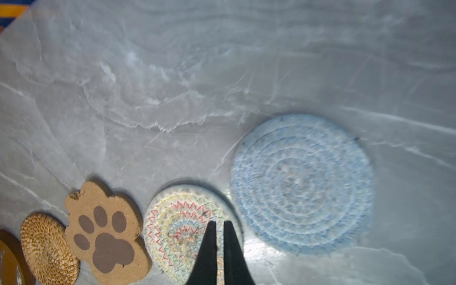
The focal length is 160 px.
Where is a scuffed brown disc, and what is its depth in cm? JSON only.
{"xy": [53, 262], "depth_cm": 21.9}
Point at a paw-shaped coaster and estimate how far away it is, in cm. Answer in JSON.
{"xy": [103, 229], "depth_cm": 18.3}
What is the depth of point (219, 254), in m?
0.15
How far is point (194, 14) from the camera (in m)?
0.13
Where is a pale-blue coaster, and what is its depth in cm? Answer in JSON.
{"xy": [301, 187], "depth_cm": 12.5}
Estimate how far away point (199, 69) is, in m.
0.14
